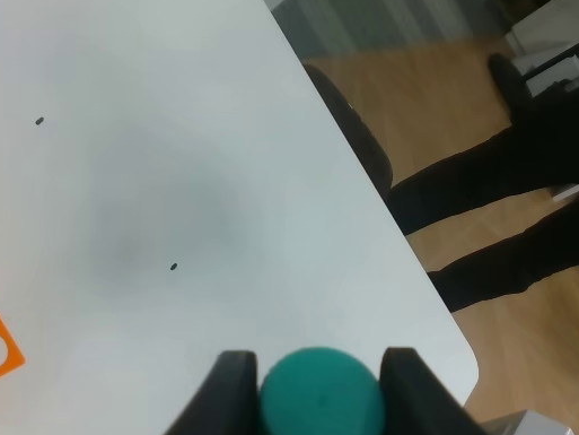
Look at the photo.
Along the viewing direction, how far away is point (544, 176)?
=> 1.451 metres
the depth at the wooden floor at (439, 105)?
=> 2.895 metres
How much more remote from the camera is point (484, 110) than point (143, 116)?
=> 2.784 metres
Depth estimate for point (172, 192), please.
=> 0.491 metres
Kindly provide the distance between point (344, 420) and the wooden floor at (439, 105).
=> 2.904 metres
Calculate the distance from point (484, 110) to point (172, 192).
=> 3.019 metres
